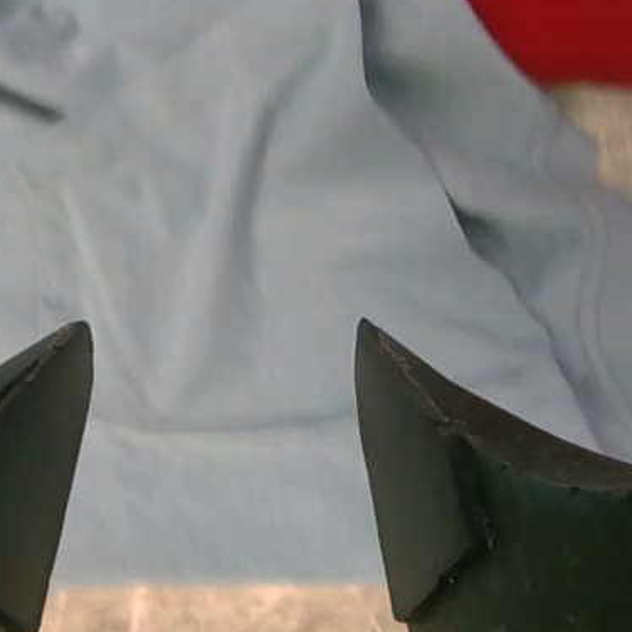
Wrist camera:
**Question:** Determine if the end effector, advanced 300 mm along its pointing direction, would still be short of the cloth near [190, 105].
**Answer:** No.

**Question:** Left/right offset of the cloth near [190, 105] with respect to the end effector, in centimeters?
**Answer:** Left by 2.0 cm.

